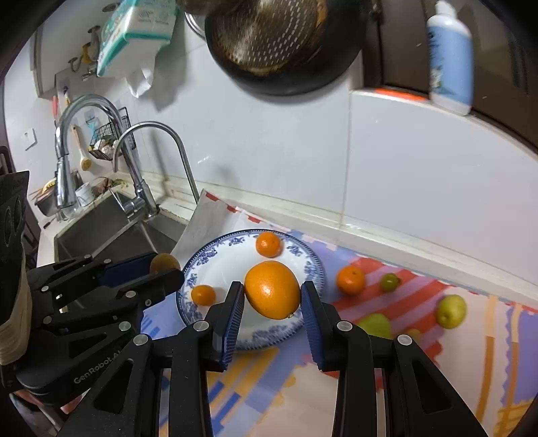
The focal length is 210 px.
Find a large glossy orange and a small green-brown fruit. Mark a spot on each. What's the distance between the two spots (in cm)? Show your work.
Large glossy orange: pixel (272, 288), depth ≈ 10.9 cm
Small green-brown fruit: pixel (389, 281), depth ≈ 25.3 cm
Offset across the image ≈ 17.0 cm
Depth offset = 25.3 - 10.9 = 14.4 cm
Straight-line distance = sqrt(offset across the image^2 + depth offset^2) = sqrt(17.0^2 + 14.4^2) = 22.3 cm
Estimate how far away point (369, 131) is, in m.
0.214
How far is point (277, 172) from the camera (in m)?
0.335
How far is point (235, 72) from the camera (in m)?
0.217
